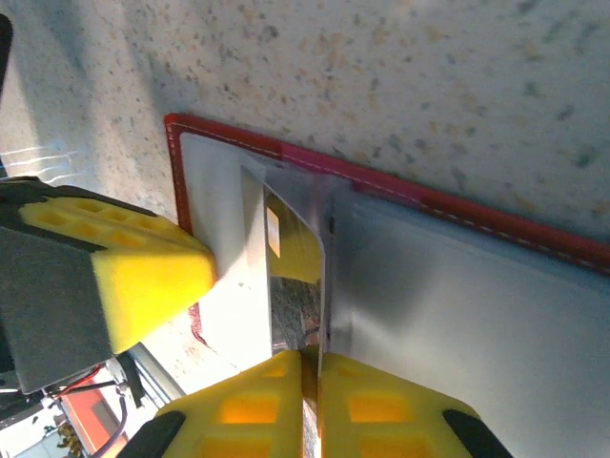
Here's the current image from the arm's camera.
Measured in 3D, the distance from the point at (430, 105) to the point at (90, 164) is 0.22 meters.
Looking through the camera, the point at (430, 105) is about 0.07 meters away.
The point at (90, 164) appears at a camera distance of 0.23 meters.
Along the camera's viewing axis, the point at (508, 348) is 0.07 meters out.
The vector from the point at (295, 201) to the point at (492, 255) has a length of 0.05 meters.
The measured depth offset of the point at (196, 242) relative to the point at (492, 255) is 0.07 meters.
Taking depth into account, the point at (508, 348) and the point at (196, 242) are 0.11 meters apart.
